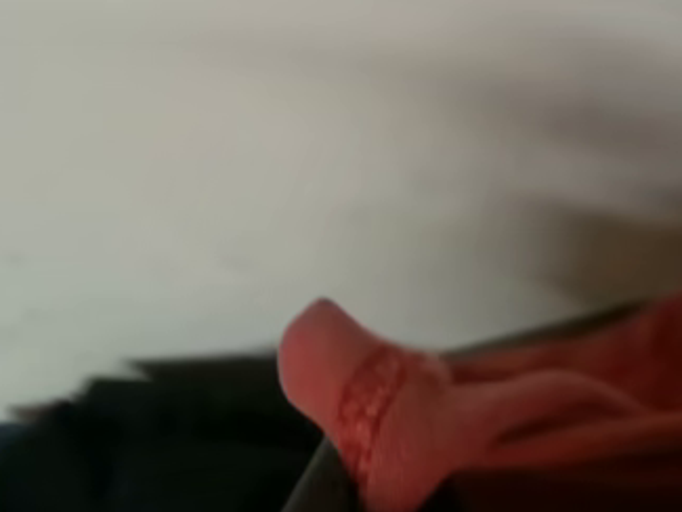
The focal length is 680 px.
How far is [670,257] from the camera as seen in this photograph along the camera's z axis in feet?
1.105

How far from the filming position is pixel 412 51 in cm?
23.4

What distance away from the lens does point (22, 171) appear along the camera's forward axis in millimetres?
281

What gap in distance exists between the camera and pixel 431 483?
0.254 feet

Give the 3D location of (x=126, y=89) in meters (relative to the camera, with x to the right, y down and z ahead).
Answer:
(-0.077, -0.060, 0.247)

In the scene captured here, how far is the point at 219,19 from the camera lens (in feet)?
0.737

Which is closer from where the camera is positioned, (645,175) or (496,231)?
(645,175)

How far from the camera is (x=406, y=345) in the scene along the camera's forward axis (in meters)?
0.405

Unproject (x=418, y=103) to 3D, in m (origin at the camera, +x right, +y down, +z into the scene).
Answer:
(0.029, -0.057, 0.253)

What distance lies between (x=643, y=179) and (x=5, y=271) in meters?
0.299

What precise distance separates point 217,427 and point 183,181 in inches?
4.32

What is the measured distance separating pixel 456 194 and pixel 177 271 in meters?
0.141

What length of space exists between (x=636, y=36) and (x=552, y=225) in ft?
0.346

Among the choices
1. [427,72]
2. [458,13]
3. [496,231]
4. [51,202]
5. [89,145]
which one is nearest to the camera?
[458,13]

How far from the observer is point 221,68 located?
240mm

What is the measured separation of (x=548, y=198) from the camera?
0.979ft

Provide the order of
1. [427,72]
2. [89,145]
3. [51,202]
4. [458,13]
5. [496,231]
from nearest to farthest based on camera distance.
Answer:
[458,13], [427,72], [89,145], [51,202], [496,231]

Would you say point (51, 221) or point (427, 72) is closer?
point (427, 72)

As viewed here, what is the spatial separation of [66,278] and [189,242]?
0.232 feet

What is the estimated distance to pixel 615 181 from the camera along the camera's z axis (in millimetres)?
290

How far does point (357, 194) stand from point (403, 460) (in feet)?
0.719

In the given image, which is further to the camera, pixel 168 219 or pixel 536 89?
pixel 168 219

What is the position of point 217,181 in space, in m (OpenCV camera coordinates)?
(-0.051, -0.031, 0.286)
